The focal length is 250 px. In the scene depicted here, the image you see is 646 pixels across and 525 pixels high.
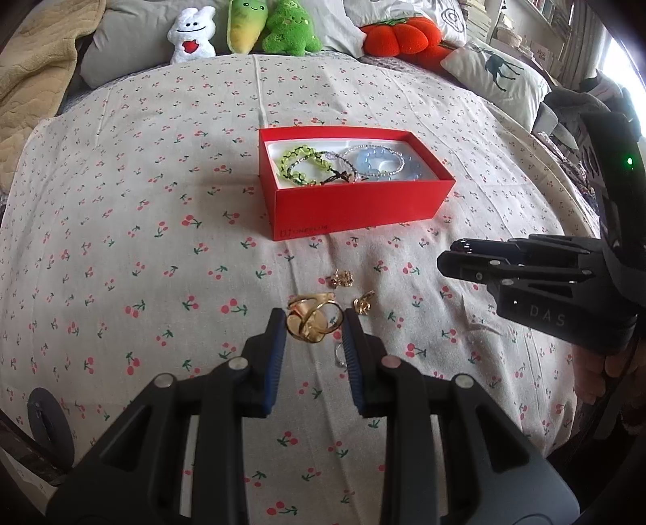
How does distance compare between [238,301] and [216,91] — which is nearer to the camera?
[238,301]

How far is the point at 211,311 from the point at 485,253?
0.677ft

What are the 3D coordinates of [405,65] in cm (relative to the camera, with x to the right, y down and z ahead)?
(31.6, -63.8, 61.3)

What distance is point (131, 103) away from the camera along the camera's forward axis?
0.935ft

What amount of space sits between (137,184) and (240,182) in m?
0.123

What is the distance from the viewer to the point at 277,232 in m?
0.199

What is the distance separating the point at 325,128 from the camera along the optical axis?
227 millimetres

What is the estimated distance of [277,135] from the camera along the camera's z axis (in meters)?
0.218

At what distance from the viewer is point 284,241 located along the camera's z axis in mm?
208

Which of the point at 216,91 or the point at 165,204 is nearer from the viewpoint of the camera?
the point at 165,204

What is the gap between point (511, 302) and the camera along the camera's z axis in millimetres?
81

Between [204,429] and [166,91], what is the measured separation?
468 mm

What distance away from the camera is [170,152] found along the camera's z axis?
0.249 m

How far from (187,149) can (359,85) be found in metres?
0.341

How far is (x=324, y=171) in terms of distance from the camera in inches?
8.30

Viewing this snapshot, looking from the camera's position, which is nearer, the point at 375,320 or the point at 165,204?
the point at 375,320

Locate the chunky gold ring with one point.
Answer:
[311, 323]

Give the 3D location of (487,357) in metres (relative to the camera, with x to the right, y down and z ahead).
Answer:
(0.148, 0.087, 0.158)
